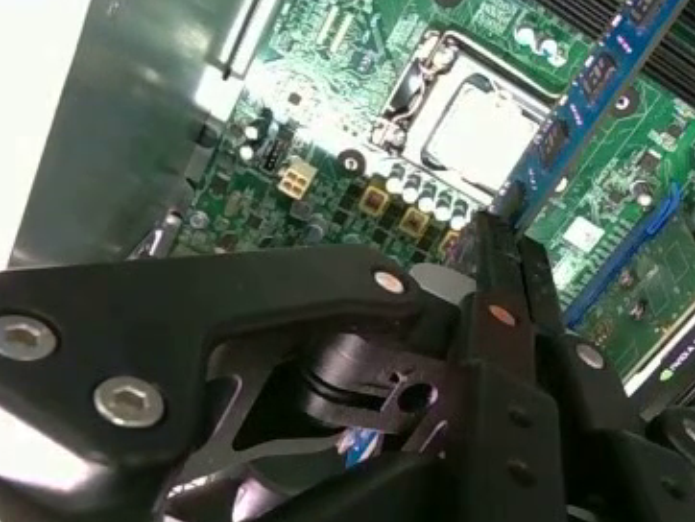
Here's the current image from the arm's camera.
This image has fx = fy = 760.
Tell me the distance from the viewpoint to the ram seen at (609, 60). 6.7 inches.
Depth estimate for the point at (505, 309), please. 4.9 inches.
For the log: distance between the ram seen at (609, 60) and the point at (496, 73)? 4.3 inches.
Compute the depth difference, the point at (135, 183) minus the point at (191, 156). -2.4 inches.
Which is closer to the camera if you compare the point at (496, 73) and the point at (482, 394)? The point at (482, 394).
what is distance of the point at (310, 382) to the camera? 4.4 inches.
